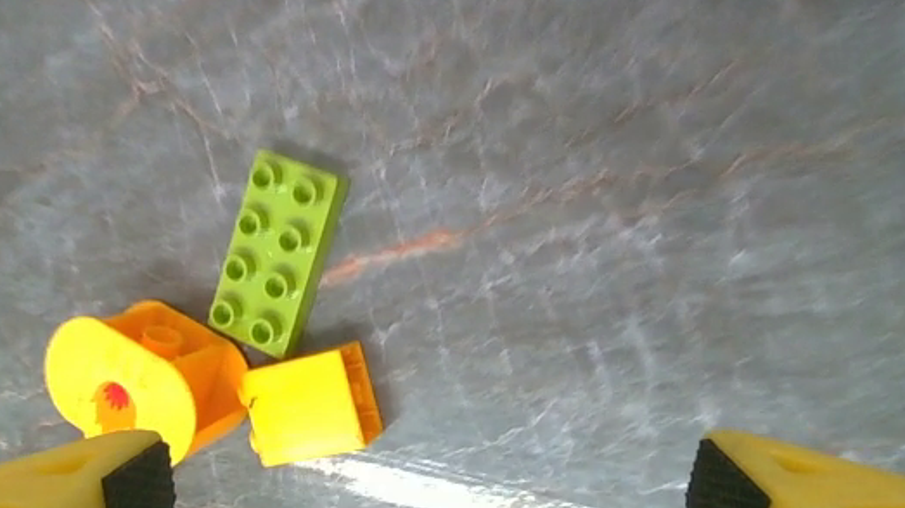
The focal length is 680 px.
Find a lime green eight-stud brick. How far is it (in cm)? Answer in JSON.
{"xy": [275, 254], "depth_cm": 22.4}
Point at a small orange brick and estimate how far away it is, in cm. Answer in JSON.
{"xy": [312, 403], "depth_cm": 21.3}
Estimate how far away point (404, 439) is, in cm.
21.9
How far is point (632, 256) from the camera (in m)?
0.196
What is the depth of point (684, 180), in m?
0.192
